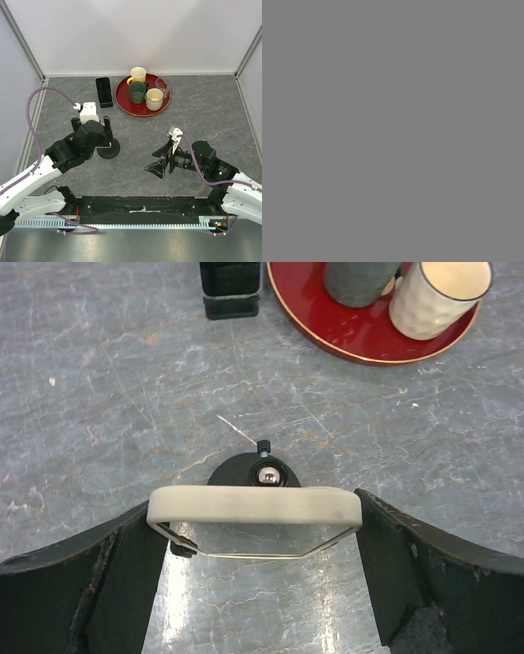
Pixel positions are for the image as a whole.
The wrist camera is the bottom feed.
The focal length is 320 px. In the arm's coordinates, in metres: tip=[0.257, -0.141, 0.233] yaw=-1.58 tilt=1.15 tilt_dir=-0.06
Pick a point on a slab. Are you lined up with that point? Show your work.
Slab: at (231, 289)
Spot straight below the gripper: (262, 499)
Gap right in the picture: about -0.023 m
Gap up in the picture: about 0.276 m
Picture right, in the arm's axes = (cos(yaw), sin(yaw)) = (cos(-1.58), sin(-1.58)) = (-0.009, -1.000)
Picture up, in the arm's axes = (-sin(yaw), cos(yaw)) = (1.000, -0.009)
Move = gap right * picture right + gap up * picture up = -0.023 * (-0.009, -1.000) + 0.276 * (1.000, -0.009) = (0.276, 0.021) m
New position = tip + move = (0.257, -0.141) + (0.276, 0.021) = (0.533, -0.120) m
Distance to move = sqrt(0.276^2 + 0.021^2) = 0.277 m
Lined up (within 0.02 m)? 0.277 >= 0.02, so no
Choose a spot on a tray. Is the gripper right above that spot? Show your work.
Tray: at (311, 323)
Spot straight below the gripper: (262, 499)
Gap right in the picture: about 0.084 m
Gap up in the picture: about 0.265 m
Picture right, in the arm's axes = (cos(yaw), sin(yaw)) = (cos(-1.58), sin(-1.58)) = (-0.009, -1.000)
Picture up, in the arm's axes = (-sin(yaw), cos(yaw)) = (1.000, -0.009)
Move = gap right * picture right + gap up * picture up = 0.084 * (-0.009, -1.000) + 0.265 * (1.000, -0.009) = (0.264, -0.086) m
New position = tip + move = (0.257, -0.141) + (0.264, -0.086) = (0.521, -0.227) m
Distance to move = sqrt(0.264^2 + (-0.086)^2) = 0.278 m
Lined up (within 0.02 m)? 0.278 >= 0.02, so no
